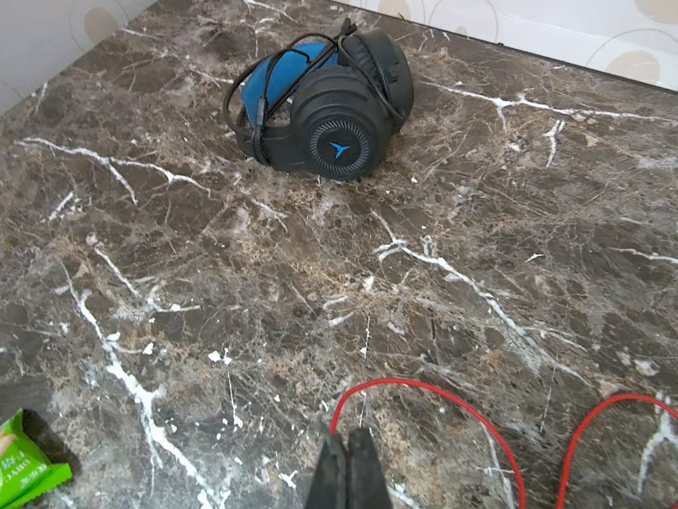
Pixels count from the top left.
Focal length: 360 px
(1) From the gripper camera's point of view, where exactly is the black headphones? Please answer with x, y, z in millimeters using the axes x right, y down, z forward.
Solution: [-1, -124, 308]
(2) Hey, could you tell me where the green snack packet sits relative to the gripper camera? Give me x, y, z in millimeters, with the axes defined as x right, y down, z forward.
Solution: [-247, 145, 256]
